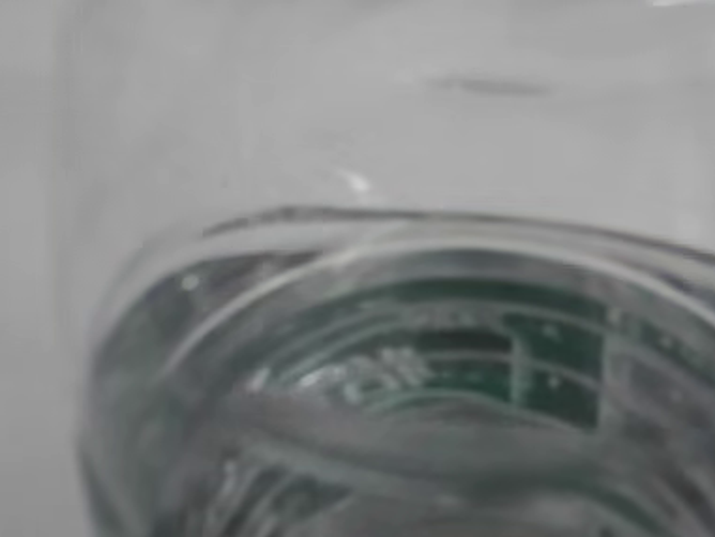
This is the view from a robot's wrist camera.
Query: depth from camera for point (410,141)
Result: 31.5 centimetres
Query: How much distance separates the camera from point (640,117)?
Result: 32.8 centimetres
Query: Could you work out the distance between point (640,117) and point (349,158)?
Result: 11.0 centimetres
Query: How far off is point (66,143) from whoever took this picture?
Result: 31.2 centimetres
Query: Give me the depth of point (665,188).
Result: 28.8 centimetres
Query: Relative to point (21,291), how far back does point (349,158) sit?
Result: 6.4 centimetres
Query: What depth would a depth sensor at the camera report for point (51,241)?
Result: 26.0 centimetres
